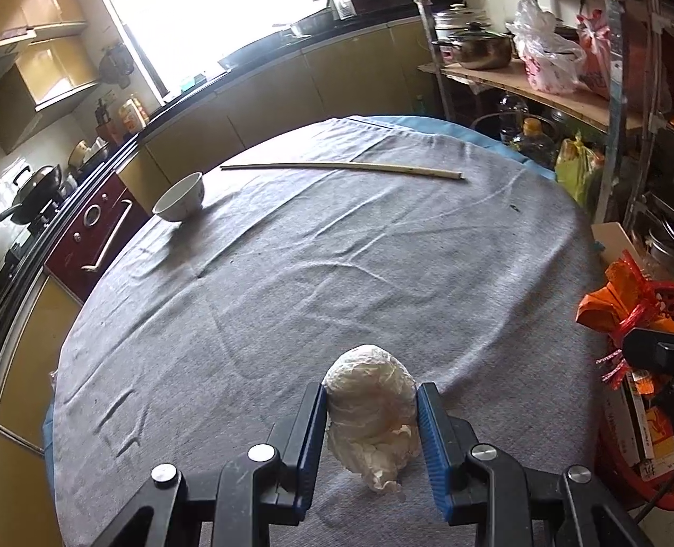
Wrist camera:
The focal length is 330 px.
### How far away from the viewer does point (615, 404) sit, in meters?
Approx. 0.221m

### How far does point (160, 313) lie from the point of view of this shot, in meters?
Approx. 0.404m

### Report the depth value at point (293, 304). (Unit: meters)
Approx. 0.318m

